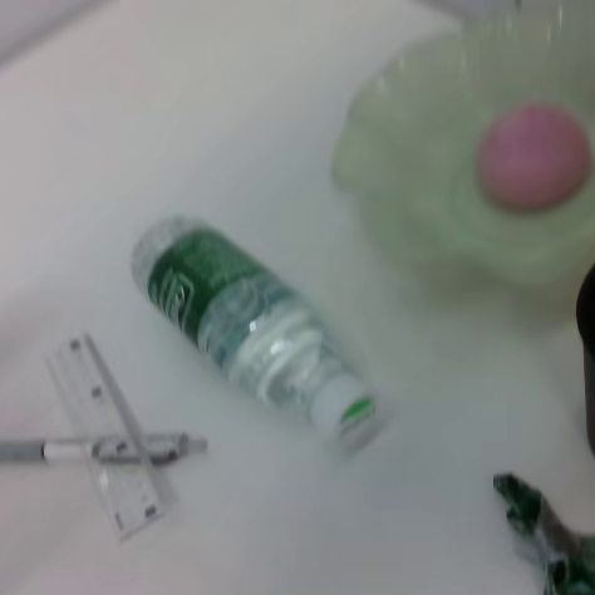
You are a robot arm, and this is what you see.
How far does the camera sit from the bottle?
About 383 millimetres.
23 millimetres of clearance, enough for the bottle?
No.
